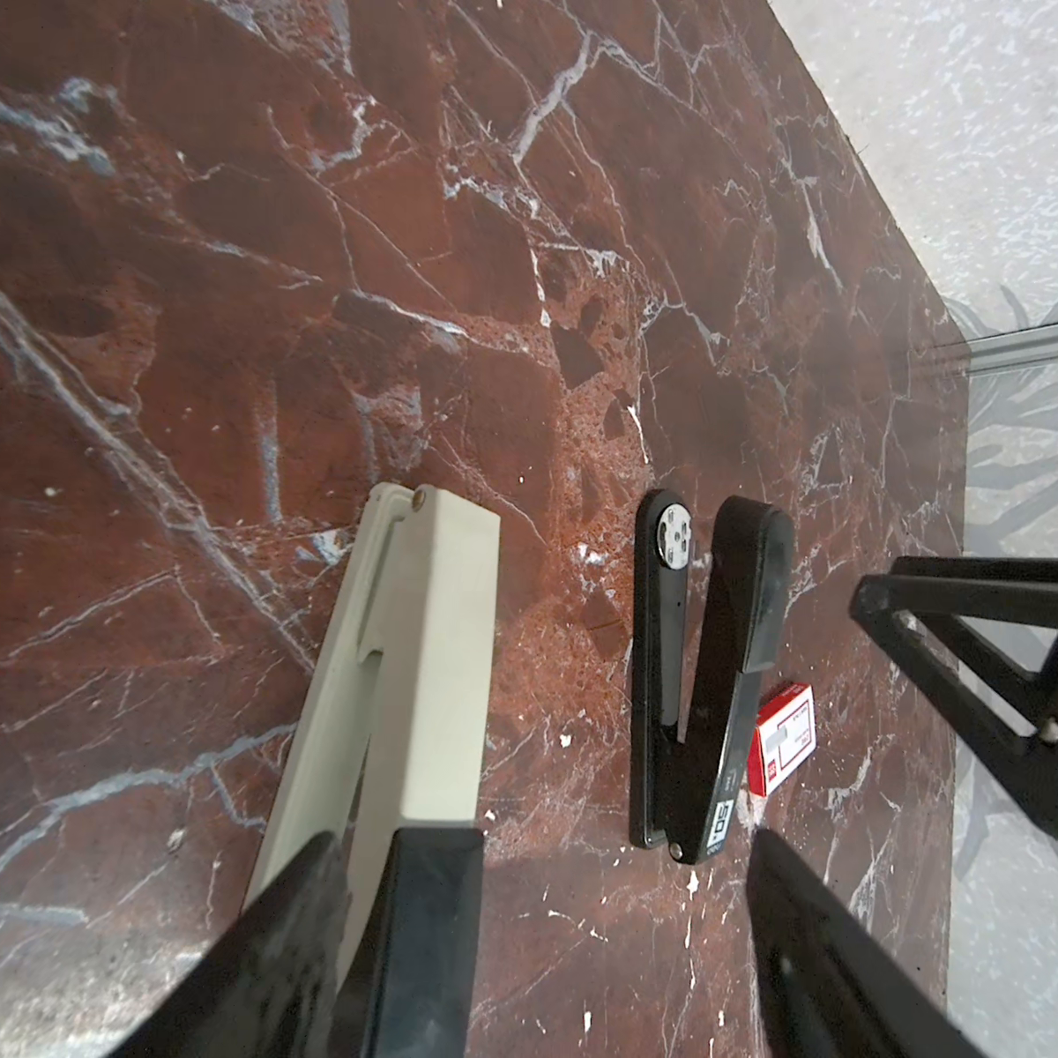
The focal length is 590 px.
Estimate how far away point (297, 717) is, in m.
0.170
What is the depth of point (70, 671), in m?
0.136
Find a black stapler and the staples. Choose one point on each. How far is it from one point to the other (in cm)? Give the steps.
Black stapler: pixel (663, 697), depth ≈ 27.6 cm
Staples: pixel (786, 746), depth ≈ 35.6 cm
Gap in the image plane ≈ 10.2 cm
Depth gap = 35.6 − 27.6 = 8.0 cm
Total distance = √(gap in the image plane² + depth gap²) = √(10.2² + 8.0²) = 13.0 cm
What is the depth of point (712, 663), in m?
0.252
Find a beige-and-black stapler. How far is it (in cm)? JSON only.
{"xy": [425, 642], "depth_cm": 15.0}
